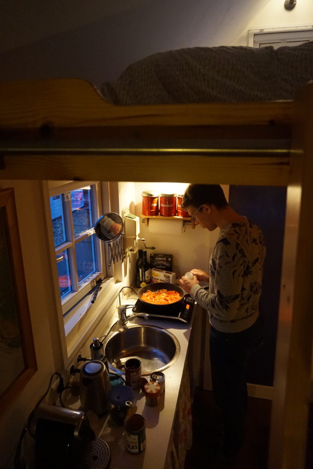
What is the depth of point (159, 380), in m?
1.393
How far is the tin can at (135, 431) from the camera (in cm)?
111.6
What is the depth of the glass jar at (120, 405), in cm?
123.9
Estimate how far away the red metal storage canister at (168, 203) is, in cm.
224.0
